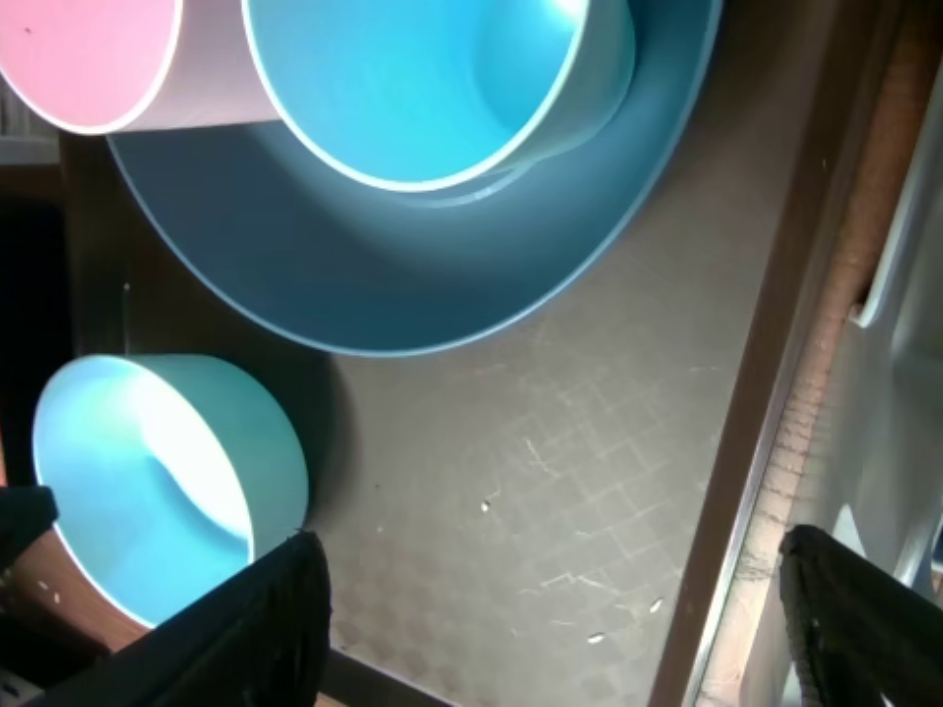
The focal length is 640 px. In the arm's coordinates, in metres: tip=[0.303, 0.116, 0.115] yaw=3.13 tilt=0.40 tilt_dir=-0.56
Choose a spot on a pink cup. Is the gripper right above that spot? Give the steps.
Pink cup: at (118, 65)
Where the gripper would land: (675, 378)
Error right in the image ≈ -0.135 m
Error up in the image ≈ 0.090 m
Image right, in the arm's axes = (cos(yaw), sin(yaw)) = (cos(3.13), sin(3.13)) = (-1.000, 0.012)
Image up, in the arm's axes = (-sin(yaw), cos(yaw)) = (-0.012, -1.000)
Move = error right × image right + error up × image up = -0.135 × (-1.000, 0.012) + 0.090 × (-0.012, -1.000) = (0.134, -0.092) m
New position = tip + move = (0.303, 0.116) + (0.134, -0.092) = (0.437, 0.024) m
Distance to move = √(0.134² + (-0.092)²) = 0.163 m
Lined up (within 0.02 m)? 0.163 ≥ 0.02, so no
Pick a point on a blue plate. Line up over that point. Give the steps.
Blue plate: at (380, 273)
Where the gripper would land: (675, 378)
Error right in the image ≈ -0.099 m
Error up in the image ≈ 0.032 m
Image right, in the arm's axes = (cos(yaw), sin(yaw)) = (cos(3.13), sin(3.13)) = (-1.000, 0.012)
Image up, in the arm's axes = (-sin(yaw), cos(yaw)) = (-0.012, -1.000)
Move = error right × image right + error up × image up = -0.099 × (-1.000, 0.012) + 0.032 × (-0.012, -1.000) = (0.099, -0.033) m
New position = tip + move = (0.303, 0.116) + (0.099, -0.033) = (0.402, 0.083) m
Distance to move = √(0.099² + (-0.033)²) = 0.104 m
Lined up already (within 0.02 m)? 0.104 ≥ 0.02, so no
